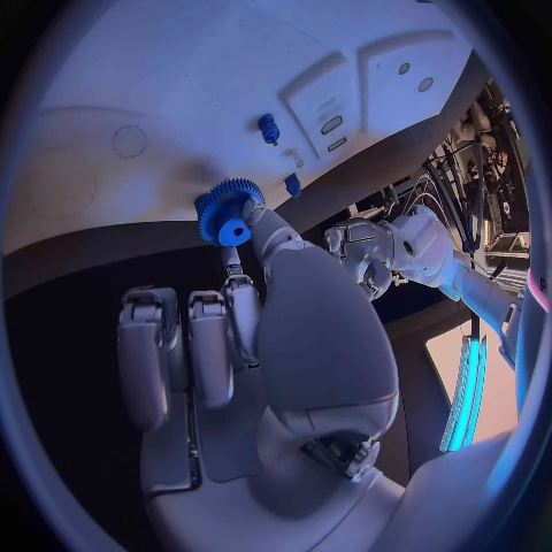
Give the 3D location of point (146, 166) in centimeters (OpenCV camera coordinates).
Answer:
(-9.1, -6.4, 8.1)

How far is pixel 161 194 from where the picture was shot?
0.381ft

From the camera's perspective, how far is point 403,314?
7.759 ft

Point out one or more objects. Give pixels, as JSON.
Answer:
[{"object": "blue gear", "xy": [230, 212]}]

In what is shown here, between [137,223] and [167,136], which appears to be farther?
[137,223]

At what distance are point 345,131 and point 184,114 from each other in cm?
15.1

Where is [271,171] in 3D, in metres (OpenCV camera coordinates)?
(0.001, -0.099, 0.169)

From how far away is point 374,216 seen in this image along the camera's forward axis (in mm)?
1281

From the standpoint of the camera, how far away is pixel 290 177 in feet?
0.622

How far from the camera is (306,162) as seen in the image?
176mm

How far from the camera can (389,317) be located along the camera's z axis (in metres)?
2.517

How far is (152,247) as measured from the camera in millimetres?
200

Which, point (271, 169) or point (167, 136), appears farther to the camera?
point (271, 169)

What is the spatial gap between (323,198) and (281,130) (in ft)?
0.909

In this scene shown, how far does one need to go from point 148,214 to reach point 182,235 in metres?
0.094

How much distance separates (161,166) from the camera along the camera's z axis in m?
0.090

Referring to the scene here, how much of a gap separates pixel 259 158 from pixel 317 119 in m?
0.064
